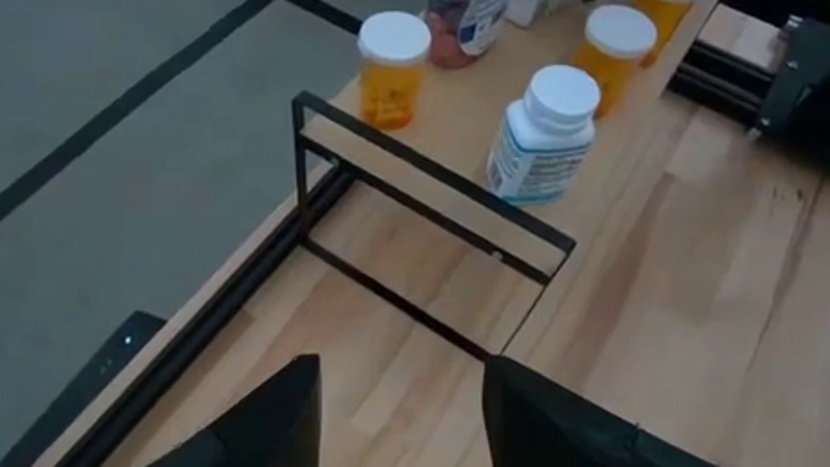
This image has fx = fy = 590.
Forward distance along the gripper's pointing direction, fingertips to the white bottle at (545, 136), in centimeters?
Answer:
24.8 centimeters
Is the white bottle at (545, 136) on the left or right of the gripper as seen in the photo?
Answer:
right
